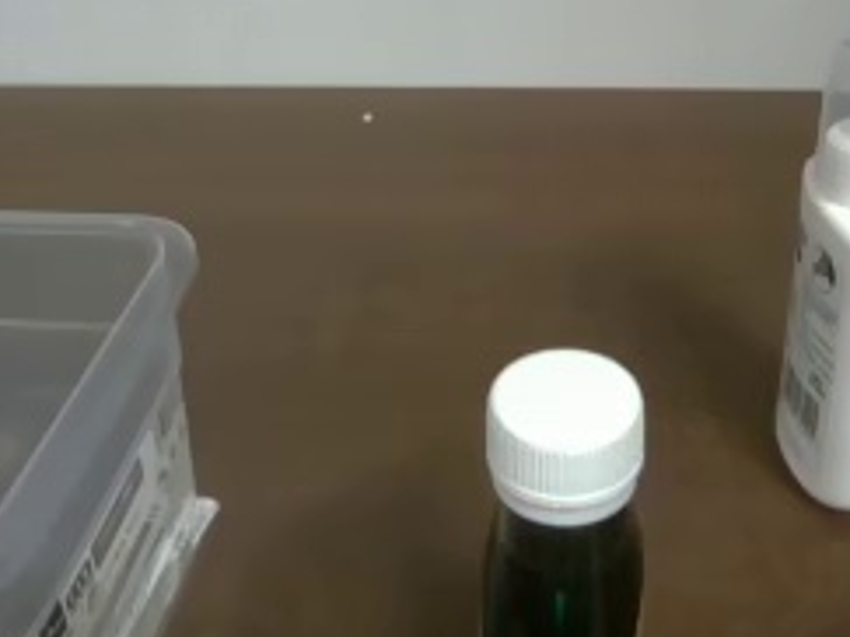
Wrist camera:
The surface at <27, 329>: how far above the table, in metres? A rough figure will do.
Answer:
0.07 m.
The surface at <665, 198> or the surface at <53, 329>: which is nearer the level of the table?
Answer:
The surface at <665, 198>.
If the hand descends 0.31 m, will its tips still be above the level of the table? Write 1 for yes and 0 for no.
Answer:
0.
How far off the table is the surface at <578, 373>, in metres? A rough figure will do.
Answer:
0.11 m.
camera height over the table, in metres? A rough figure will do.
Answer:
0.25 m.
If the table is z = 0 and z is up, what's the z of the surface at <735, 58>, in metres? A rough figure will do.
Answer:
0.02 m.
